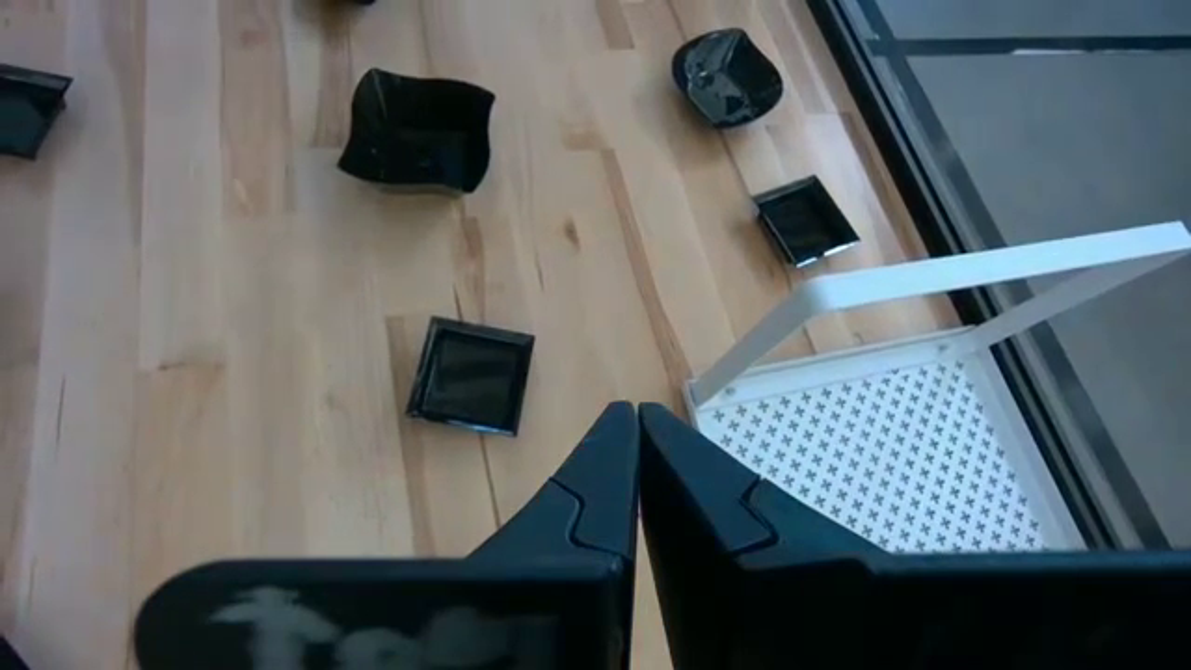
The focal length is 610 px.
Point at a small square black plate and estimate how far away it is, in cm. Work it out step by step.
Location: (473, 365)
Edge pixels: (419, 366), (524, 386)
Apparent span = √((524 - 419)² + (386 - 366)²) = 107 px
True span ≈ 6.0 cm
Distance from the camera = focal length · true span / apparent span = 610 · 6.0 / 107 = 34.2 cm
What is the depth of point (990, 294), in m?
0.44
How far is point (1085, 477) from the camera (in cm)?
39.4
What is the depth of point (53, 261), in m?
0.34
